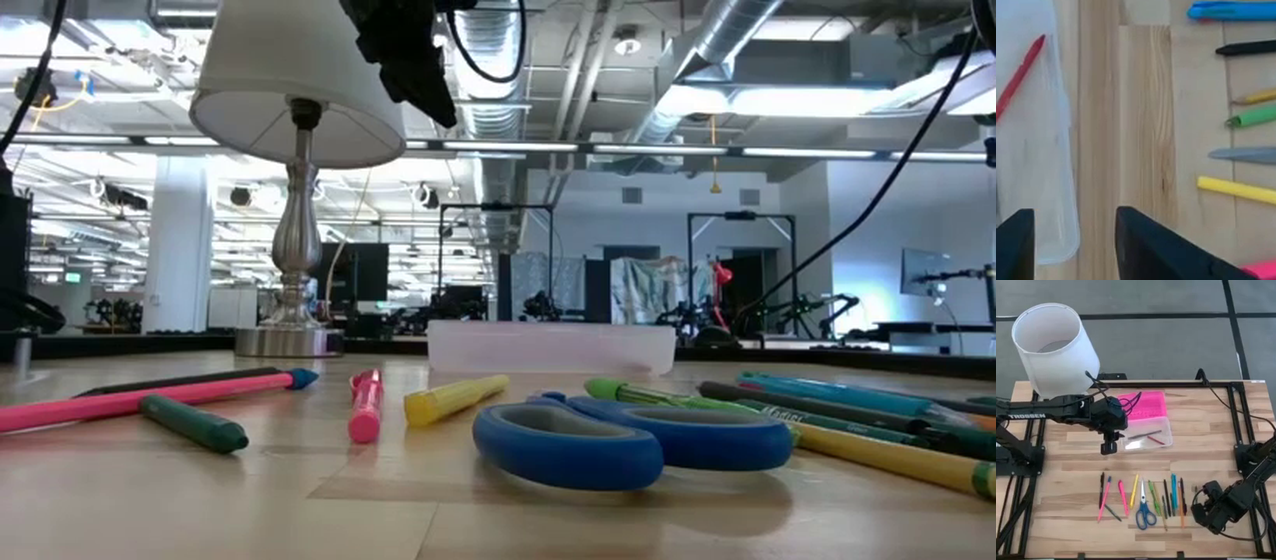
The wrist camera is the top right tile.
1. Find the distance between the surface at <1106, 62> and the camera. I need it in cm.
The depth is 34.8 centimetres.
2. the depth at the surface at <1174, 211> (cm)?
32.3 centimetres from the camera.
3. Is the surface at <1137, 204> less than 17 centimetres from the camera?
No.
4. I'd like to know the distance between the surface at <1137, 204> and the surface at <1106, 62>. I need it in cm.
Around 12.3 centimetres.
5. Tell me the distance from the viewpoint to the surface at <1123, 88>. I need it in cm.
I'd say 34.4 centimetres.
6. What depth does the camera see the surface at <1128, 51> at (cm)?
That's 35.3 centimetres.
